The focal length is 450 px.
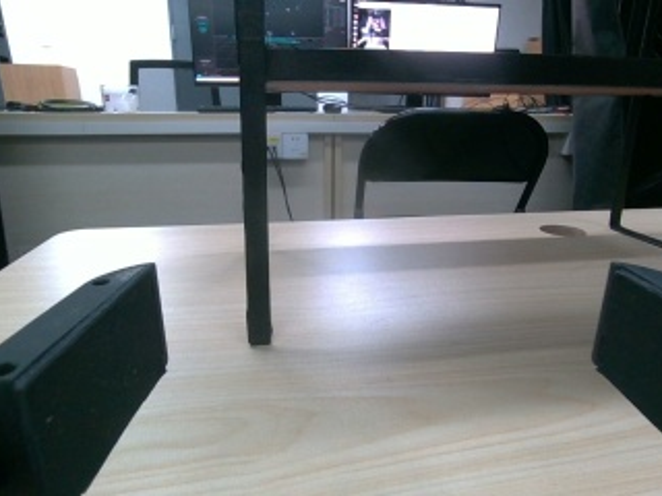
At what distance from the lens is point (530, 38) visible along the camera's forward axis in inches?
154.19

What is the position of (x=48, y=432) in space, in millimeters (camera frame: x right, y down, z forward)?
(-39, 25, 62)

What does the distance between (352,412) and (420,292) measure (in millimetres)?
159

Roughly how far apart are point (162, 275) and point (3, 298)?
0.116 m

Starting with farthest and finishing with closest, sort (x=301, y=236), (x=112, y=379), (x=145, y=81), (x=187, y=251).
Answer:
1. (x=145, y=81)
2. (x=301, y=236)
3. (x=187, y=251)
4. (x=112, y=379)

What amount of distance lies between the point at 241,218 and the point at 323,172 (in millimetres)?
329

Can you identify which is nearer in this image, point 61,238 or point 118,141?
point 61,238

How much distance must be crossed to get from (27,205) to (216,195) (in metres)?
0.571

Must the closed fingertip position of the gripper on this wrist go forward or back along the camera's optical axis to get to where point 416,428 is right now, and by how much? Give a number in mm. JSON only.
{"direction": "forward", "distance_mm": 97}

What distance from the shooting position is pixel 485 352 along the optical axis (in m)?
0.275

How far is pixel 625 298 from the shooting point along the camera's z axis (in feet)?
0.273

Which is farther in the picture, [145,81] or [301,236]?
[145,81]

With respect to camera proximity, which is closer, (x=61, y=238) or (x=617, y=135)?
(x=61, y=238)

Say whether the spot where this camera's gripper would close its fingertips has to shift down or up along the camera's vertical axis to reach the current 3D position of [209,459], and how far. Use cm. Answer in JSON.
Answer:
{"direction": "down", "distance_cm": 8.3}

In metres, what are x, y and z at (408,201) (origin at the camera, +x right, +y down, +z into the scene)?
(0.268, -0.161, 1.557)

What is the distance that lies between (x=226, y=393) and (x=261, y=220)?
0.310 ft

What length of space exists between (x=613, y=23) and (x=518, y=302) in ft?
4.456

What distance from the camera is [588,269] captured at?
1.350 feet

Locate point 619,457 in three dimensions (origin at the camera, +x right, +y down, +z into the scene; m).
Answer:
(0.125, 0.091, 0.193)

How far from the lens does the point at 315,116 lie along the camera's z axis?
1528mm

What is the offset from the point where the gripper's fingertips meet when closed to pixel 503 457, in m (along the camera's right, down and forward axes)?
(0.064, 0.083, 0.079)

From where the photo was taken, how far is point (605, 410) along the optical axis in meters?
0.222

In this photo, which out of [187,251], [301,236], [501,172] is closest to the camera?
[187,251]

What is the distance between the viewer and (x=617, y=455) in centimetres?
19.4

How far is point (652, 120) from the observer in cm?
135.4

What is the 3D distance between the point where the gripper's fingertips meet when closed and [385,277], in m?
0.279

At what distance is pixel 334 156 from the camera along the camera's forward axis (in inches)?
62.11
